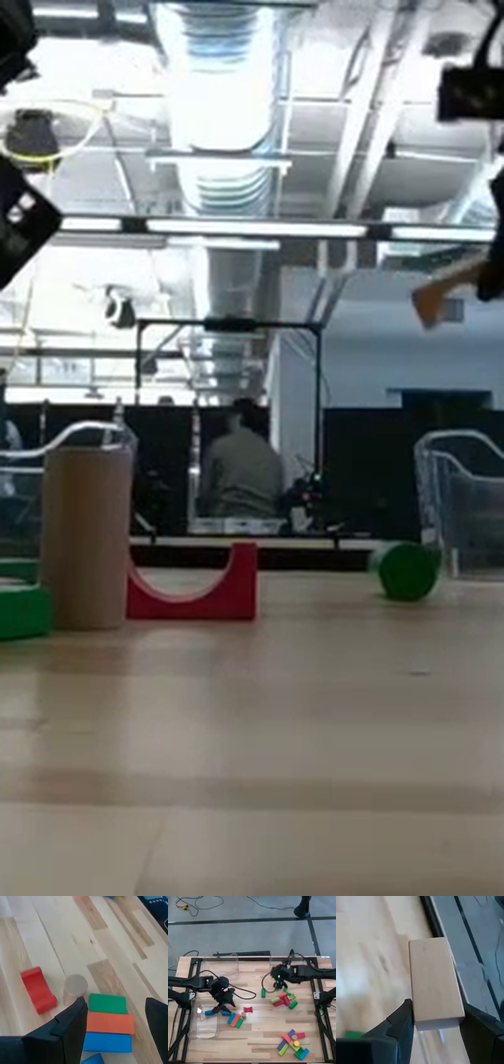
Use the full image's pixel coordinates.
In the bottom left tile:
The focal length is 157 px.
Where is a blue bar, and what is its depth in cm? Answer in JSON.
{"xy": [107, 1042], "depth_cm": 22.1}
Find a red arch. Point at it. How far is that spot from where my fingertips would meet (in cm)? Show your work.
Where the fingertips would meet: pixel (116, 1006), depth ~ 11.0 cm
Red arch: pixel (37, 988), depth ~ 23.3 cm
Ahead = object depth - fingertip depth = 23.3 - 11.0 = 12.3 cm
Right of the fingertips ~ -10.6 cm
Down from the fingertips ~ -0.4 cm
Total distance = sqrt(ahead**2 + right**2 + down**2) = sqrt(12.3**2 + (-10.6)**2 + (-0.4)**2) = 16.2 cm
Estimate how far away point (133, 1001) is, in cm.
27.9
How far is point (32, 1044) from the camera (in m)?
0.038
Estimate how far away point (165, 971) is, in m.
0.331
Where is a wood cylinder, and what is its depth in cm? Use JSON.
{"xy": [75, 988], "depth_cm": 19.7}
